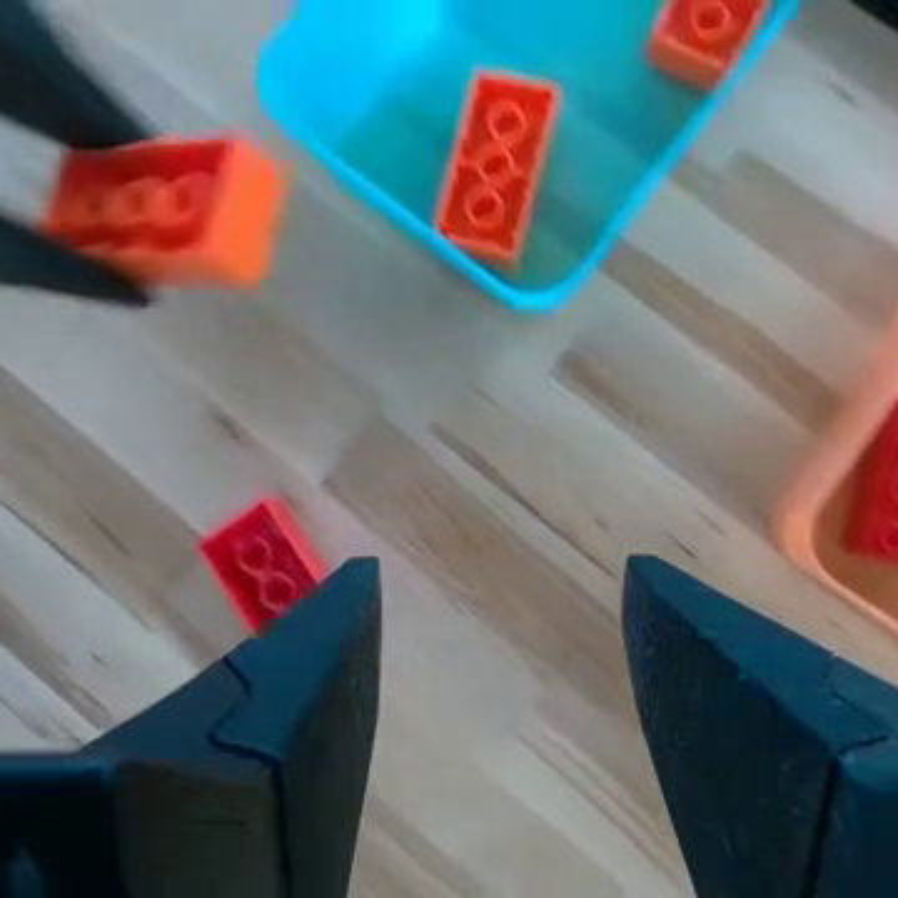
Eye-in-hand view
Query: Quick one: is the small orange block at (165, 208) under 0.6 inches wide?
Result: No
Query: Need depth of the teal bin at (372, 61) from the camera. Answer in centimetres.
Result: 31.5
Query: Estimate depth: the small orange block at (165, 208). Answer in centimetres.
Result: 19.9
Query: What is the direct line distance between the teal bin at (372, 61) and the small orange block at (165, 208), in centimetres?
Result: 15.5
